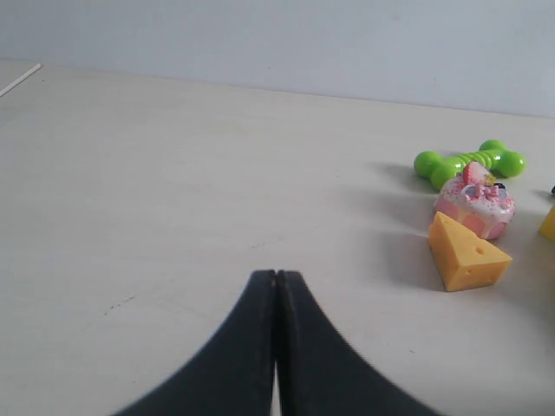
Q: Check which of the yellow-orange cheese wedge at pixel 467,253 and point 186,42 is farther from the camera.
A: point 186,42
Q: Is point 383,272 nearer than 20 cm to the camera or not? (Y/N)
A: N
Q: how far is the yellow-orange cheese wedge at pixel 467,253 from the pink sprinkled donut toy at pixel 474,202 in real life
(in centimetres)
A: 7
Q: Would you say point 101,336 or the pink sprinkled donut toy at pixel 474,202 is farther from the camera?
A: pink sprinkled donut toy at pixel 474,202
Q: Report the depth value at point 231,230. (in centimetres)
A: 39
